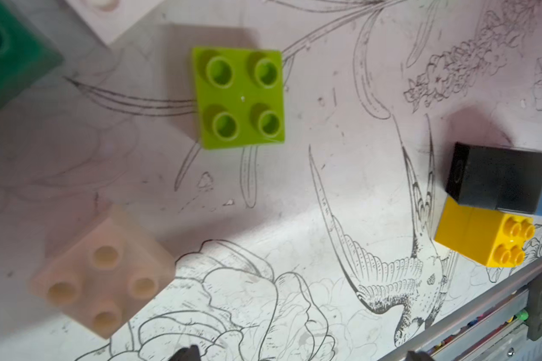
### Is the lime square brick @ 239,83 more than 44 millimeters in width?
No

